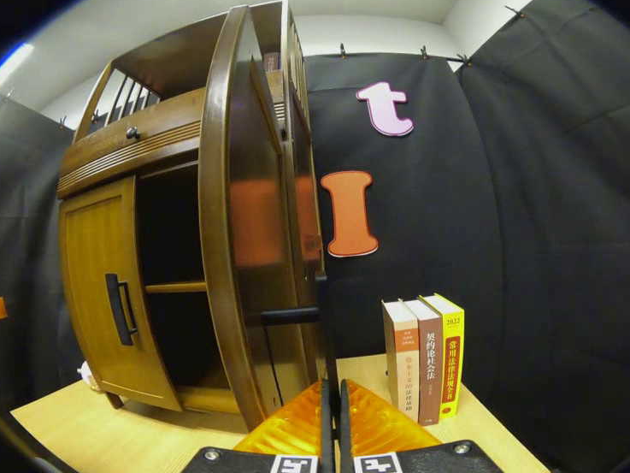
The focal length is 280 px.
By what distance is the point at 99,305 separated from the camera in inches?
13.46

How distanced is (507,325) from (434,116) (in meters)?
0.812

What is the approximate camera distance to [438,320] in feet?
1.056

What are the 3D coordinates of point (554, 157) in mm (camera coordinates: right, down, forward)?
(620, -253, 487)

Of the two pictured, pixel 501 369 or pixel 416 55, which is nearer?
pixel 501 369

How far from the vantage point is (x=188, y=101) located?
34.8 cm

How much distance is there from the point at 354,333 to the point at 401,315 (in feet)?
1.360

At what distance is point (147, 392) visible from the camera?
1.074 feet

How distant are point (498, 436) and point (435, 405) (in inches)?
5.03

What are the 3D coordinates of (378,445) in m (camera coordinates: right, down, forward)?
(0.020, 0.078, 0.064)

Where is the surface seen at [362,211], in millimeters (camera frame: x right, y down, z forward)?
(131, -79, 755)

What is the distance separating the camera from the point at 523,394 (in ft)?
1.693

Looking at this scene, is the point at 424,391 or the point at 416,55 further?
the point at 416,55

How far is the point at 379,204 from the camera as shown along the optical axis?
0.757 metres

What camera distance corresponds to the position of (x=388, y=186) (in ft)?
2.492

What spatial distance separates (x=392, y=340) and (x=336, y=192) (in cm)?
50.9

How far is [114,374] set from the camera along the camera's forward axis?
0.335m

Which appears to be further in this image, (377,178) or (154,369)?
(377,178)

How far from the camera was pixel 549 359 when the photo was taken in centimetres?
46.5

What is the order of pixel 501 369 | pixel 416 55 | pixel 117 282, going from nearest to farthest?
pixel 117 282 → pixel 501 369 → pixel 416 55

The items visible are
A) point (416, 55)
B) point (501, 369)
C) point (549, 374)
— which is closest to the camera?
point (549, 374)

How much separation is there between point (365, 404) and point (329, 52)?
1.262 m

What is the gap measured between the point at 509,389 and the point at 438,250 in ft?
1.957
